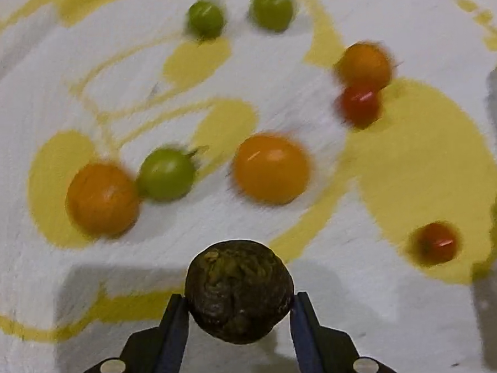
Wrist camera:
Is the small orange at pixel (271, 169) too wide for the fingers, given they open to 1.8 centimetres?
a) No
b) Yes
b) Yes
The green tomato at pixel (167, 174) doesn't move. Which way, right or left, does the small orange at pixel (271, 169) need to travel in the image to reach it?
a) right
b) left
b) left
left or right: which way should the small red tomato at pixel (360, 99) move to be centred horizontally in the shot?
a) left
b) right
a) left
